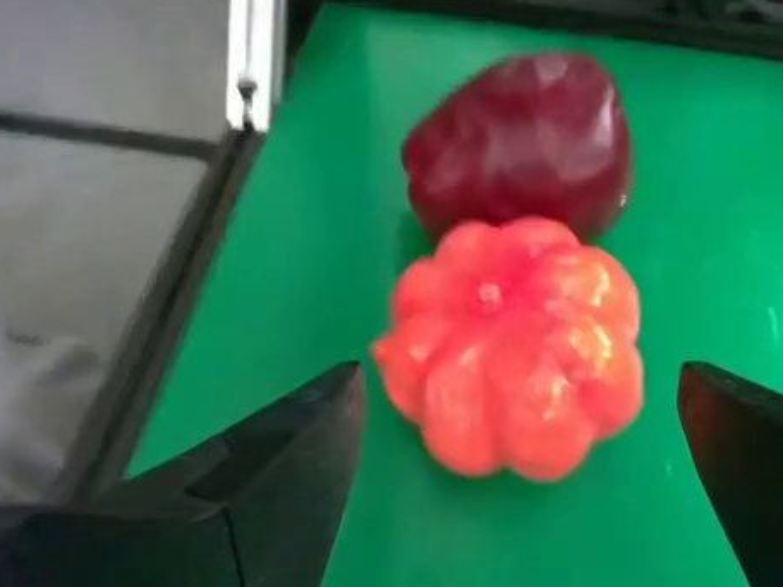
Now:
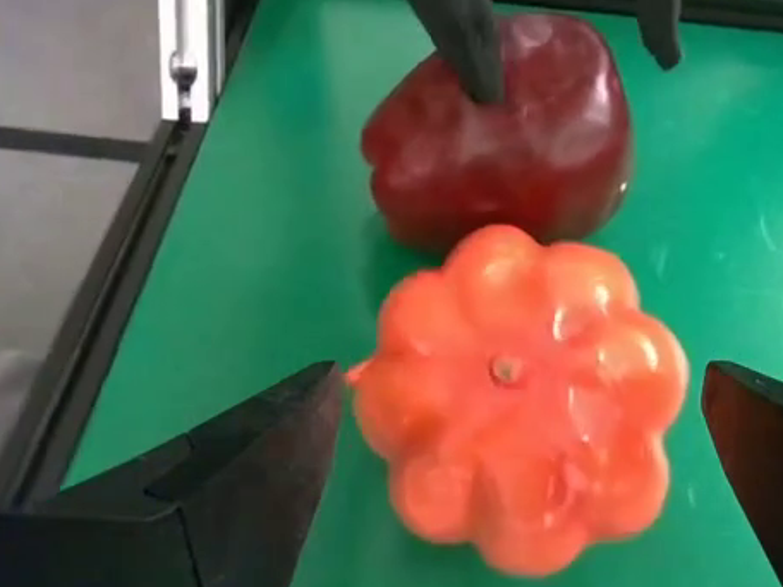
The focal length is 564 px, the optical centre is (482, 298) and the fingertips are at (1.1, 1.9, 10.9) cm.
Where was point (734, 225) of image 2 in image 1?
[727, 238]
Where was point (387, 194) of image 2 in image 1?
[422, 201]
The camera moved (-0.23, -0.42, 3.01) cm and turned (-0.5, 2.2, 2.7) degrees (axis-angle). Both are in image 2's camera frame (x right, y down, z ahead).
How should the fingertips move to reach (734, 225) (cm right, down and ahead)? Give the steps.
Same point in image 1: (727, 238)
Lens distortion: small
Without the rotation = (727, 238) rotated by (0.5, -2.2, -2.7) degrees = (699, 223)
Parallax in x = 699 - 734 = -35 px
Pixels from centre = 699 - 482 = 217 px
Depth = (focal length × move right - pixels from centre × move ahead) / parallax = (564 × (-0.23) - 217 × 3.01) / (-35) = (-129.72 - 653.17) / (-35) = -782.89 / (-35) = 22.4 cm
Right of the camera = (x - centre x) × depth / focal length = (734 - 482) × 22.4 / 564 = 10.0 cm
Down from the camera = (y - centre y) × depth / focal length = (225 - 298) × 22.4 / 564 = -2.9 cm
From the fingertips = (right, down, depth) - fingertips = (10.0, -2.9, 22.4) - (1.1, 1.9, 10.9) = (8.9, -4.8, 11.5) cm
Between the fingers? no
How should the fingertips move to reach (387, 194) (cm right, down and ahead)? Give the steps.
Same point in image 1: (422, 201)
Lens distortion: small
Without the rotation = (422, 201) rotated by (0.5, -2.2, -2.7) degrees = (395, 199)
Parallax in x = 395 - 387 = 8 px, too small to triangulate
Depth ≈ 17.2 cm
Right of the camera = (x - centre x) × depth / focal length = (387 - 482) × 17.2 / 564 = -2.9 cm
Down from the camera = (y - centre y) × depth / focal length = (194 - 298) × 17.2 / 564 = -3.2 cm
From the fingertips = (right, down, depth) - fingertips = (-2.9, -3.2, 17.2) - (1.1, 1.9, 10.9) = (-4.0, -5.1, 6.3) cm
Between the fingers? no
